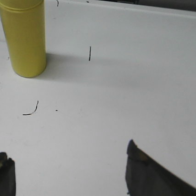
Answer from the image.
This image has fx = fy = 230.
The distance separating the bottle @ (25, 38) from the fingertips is 10.2 inches.
